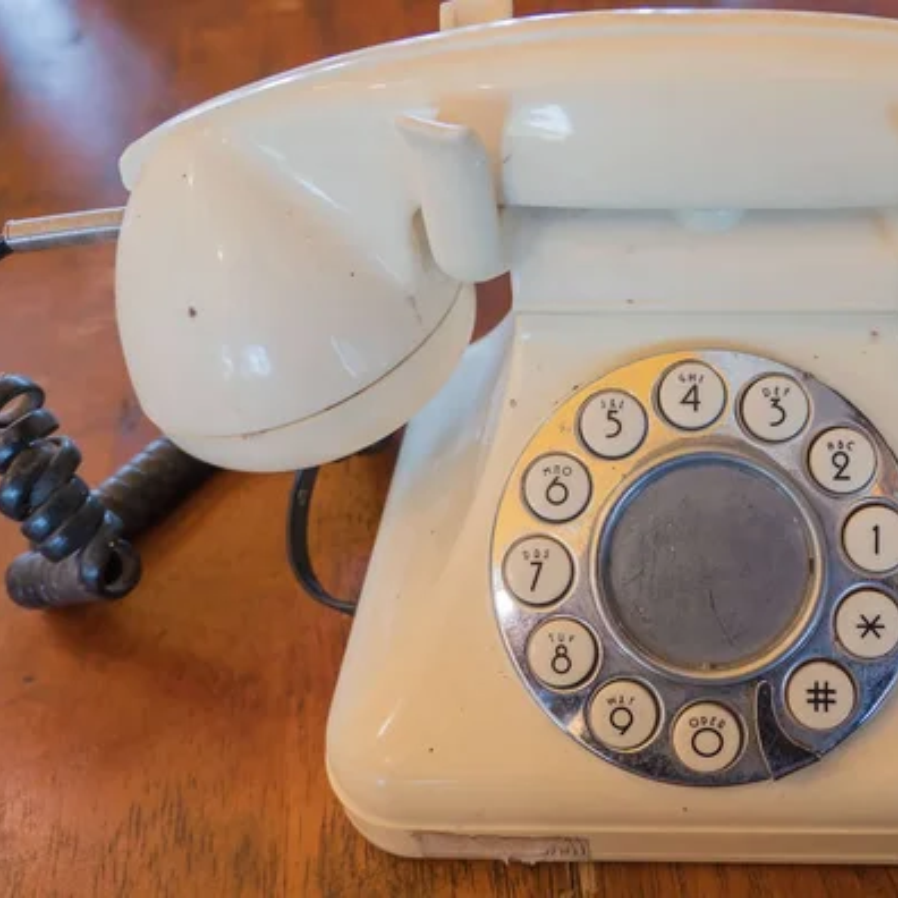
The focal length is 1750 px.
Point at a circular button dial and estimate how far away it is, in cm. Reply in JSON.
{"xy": [708, 568], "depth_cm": 33.2}
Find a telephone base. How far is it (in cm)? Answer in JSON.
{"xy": [572, 803], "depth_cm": 33.1}
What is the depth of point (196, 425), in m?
0.323
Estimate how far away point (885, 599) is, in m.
0.332
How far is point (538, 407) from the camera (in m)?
0.342
